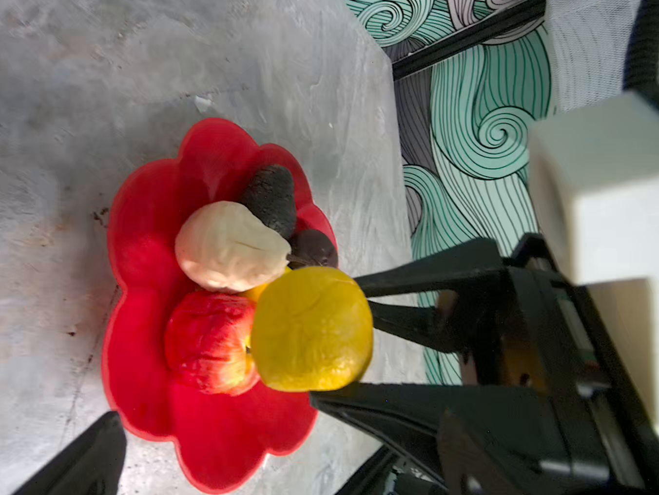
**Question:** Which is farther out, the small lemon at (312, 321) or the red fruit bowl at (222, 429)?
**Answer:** the red fruit bowl

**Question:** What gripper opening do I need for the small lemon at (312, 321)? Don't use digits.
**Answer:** five centimetres

